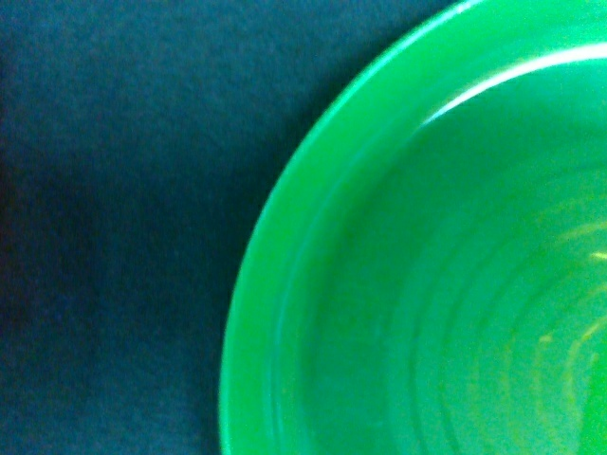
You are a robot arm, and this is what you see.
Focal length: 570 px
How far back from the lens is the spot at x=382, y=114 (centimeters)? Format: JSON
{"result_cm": 12.5}
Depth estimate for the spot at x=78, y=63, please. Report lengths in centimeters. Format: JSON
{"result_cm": 14.0}
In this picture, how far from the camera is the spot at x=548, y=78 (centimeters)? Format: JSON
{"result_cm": 13.2}
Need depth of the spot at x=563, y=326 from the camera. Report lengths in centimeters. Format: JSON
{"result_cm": 13.5}
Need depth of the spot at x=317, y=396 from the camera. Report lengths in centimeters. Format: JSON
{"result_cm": 13.3}
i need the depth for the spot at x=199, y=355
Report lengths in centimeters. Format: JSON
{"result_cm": 13.9}
